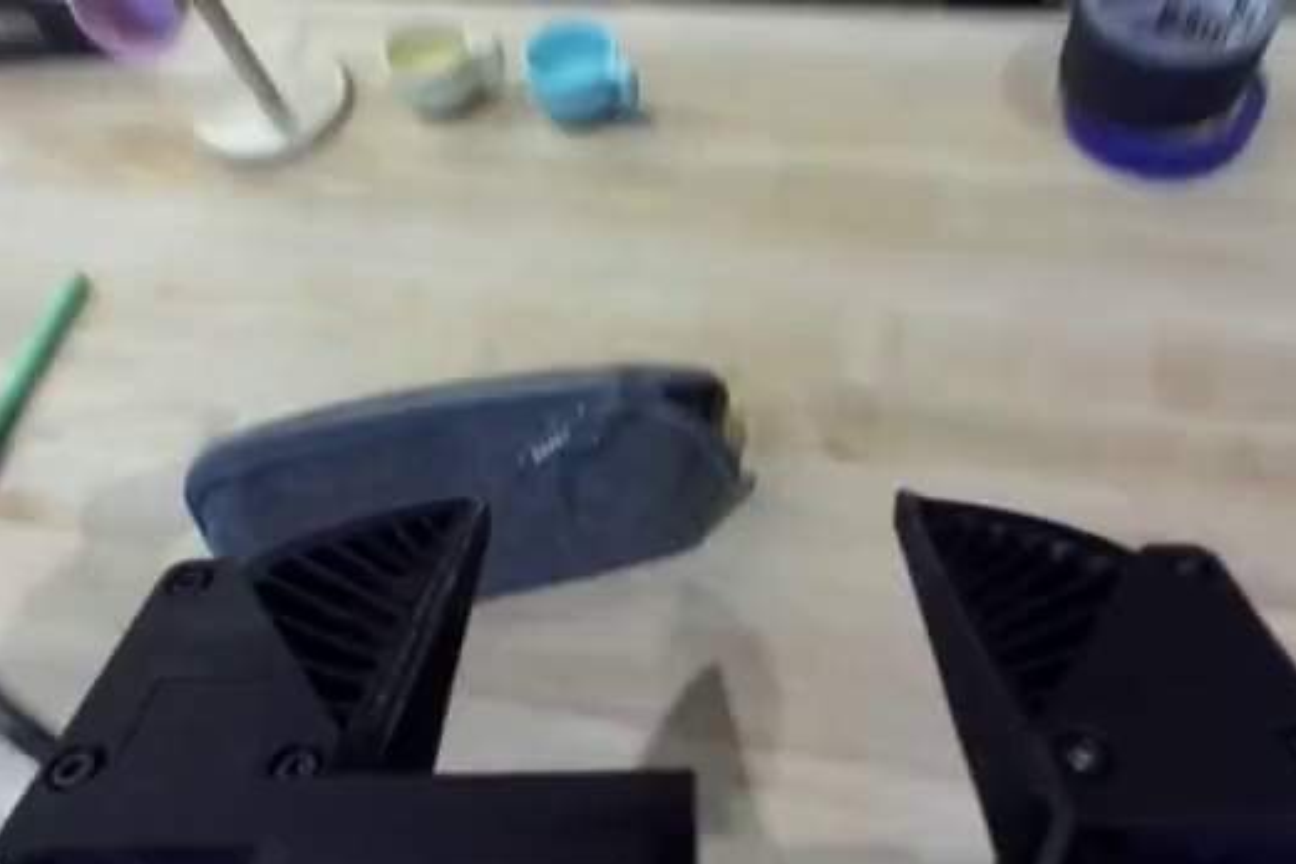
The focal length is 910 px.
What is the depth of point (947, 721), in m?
0.374
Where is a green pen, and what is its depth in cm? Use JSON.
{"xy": [6, 400], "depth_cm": 49.1}
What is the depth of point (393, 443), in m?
0.364
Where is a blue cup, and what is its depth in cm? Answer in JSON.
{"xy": [579, 73], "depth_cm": 55.2}
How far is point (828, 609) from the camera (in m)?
0.399
